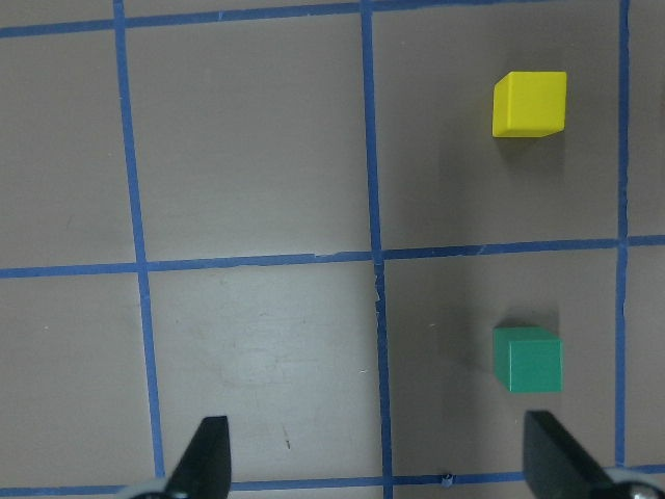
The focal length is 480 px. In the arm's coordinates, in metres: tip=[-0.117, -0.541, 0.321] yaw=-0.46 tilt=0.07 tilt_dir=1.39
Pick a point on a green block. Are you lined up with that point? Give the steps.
Green block: at (527, 352)
Spot straight below the gripper: (356, 292)
Error right in the picture ≈ 0.154 m
Error up in the picture ≈ -0.051 m
Picture right, in the arm's axes = (cos(yaw), sin(yaw)) = (cos(-0.46), sin(-0.46)) = (0.896, -0.444)
Picture up, in the arm's axes = (-sin(yaw), cos(yaw)) = (0.444, 0.896)
Move = error right × picture right + error up × picture up = 0.154 × (0.896, -0.444) + (-0.051) × (0.444, 0.896) = (0.115, -0.114) m
Goal = tip + move = (-0.117, -0.541) + (0.115, -0.114) = (-0.002, -0.655) m
Length of the move = √(0.115² + (-0.114)²) = 0.162 m
Lined up (within 0.02 m)? 0.162 ≥ 0.02, so no
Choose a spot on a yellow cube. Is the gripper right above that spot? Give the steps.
Yellow cube: at (530, 98)
Spot straight below the gripper: (356, 292)
Error right in the picture ≈ 0.153 m
Error up in the picture ≈ 0.174 m
Picture right, in the arm's axes = (cos(yaw), sin(yaw)) = (cos(-0.46), sin(-0.46)) = (0.896, -0.444)
Picture up, in the arm's axes = (-sin(yaw), cos(yaw)) = (0.444, 0.896)
Move = error right × picture right + error up × picture up = 0.153 × (0.896, -0.444) + 0.174 × (0.444, 0.896) = (0.214, 0.088) m
Goal = tip + move = (-0.117, -0.541) + (0.214, 0.088) = (0.097, -0.453) m
Length of the move = √(0.214² + 0.088²) = 0.231 m
Lined up (within 0.02 m)? 0.231 ≥ 0.02, so no
